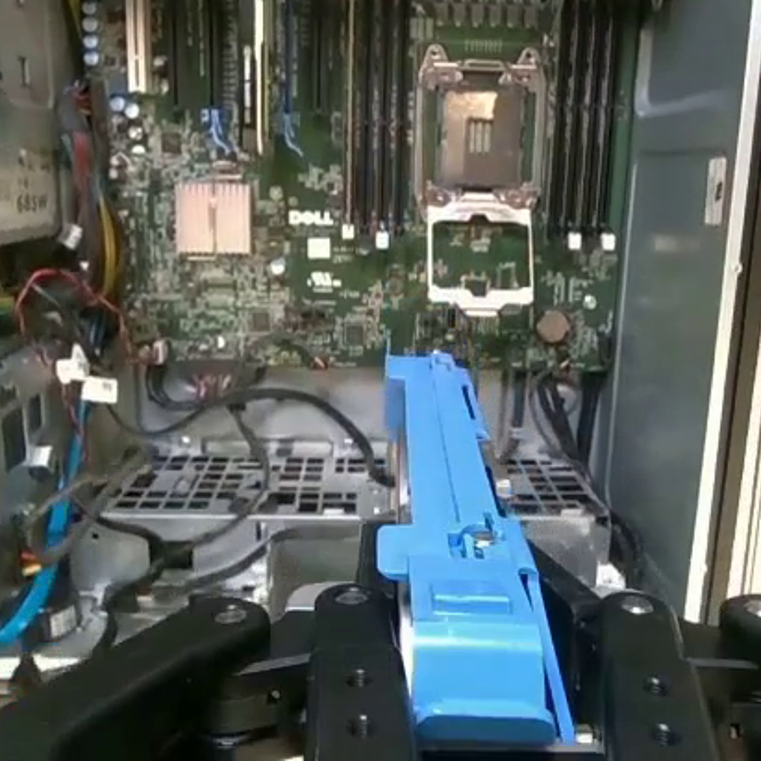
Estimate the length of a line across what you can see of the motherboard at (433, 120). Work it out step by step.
Physical span ≈ 30.9 cm
Opposite edges: (108, 120), (628, 120)
Span in pixels = 628 - 108 = 520 px
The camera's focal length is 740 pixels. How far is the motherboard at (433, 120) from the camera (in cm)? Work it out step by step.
Depth = focal length · physical span / span in pixels = 740 · 30.9 / 520 = 44.0 cm
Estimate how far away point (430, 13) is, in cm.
42.6
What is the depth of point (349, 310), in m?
0.461
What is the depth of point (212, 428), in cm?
48.7
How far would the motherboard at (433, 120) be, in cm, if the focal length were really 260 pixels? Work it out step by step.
Depth = focal length · physical span / span in pixels = 260 · 30.9 / 520 = 15.4 cm
